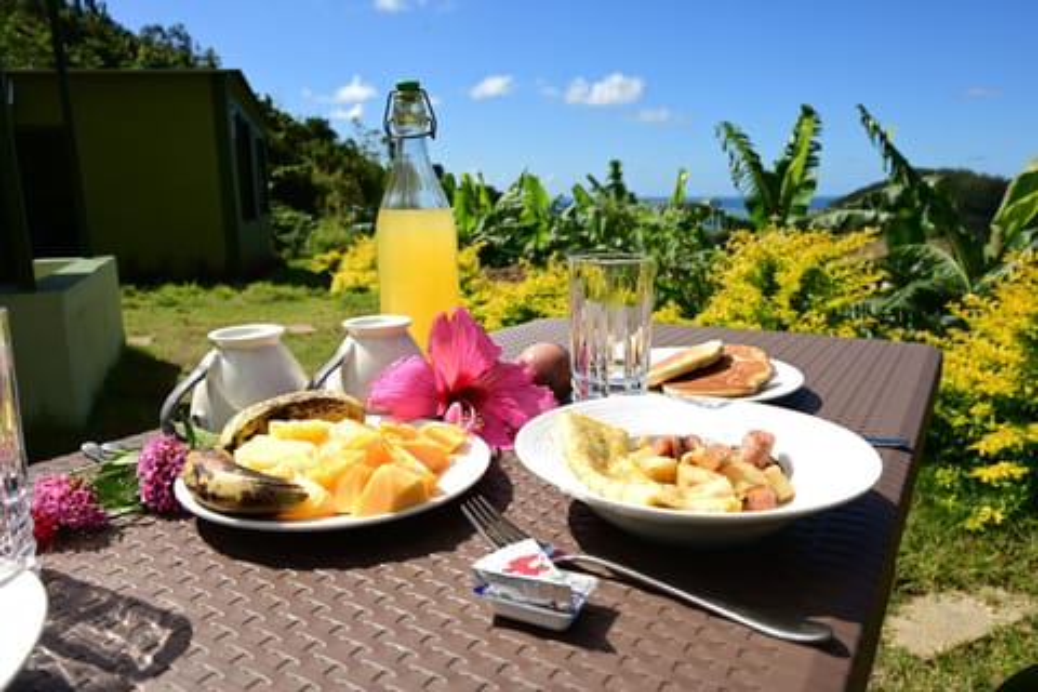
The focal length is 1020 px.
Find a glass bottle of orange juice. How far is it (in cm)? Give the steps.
Position in the image: (416, 219)
Endpoints: (407, 83), (422, 347)
Apparent size = sqrt((422 - 407)**2 + (347 - 83)**2) = 264 px
Physical size ~ 23.3 cm
Depth = focal length * physical size / apparent size = 1020 * 23.3 / 264 = 90.0 cm
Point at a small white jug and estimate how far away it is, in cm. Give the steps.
Position in the image: (236, 375)
Endpoints: (161, 422), (286, 347)
Apparent size = sqrt((286 - 161)**2 + (422 - 347)**2) = 146 px
Physical size ~ 10.3 cm
Depth = focal length * physical size / apparent size = 1020 * 10.3 / 146 = 72.0 cm
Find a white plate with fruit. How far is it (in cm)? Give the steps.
Position in the image: (325, 468)
Endpoints: (178, 478), (489, 459)
Apparent size = sqrt((489 - 178)**2 + (478 - 459)**2) = 312 px
Physical size ~ 18.5 cm
Depth = focal length * physical size / apparent size = 1020 * 18.5 / 312 = 60.5 cm
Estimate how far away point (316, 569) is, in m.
0.551
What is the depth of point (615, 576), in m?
0.536
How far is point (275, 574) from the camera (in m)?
0.547
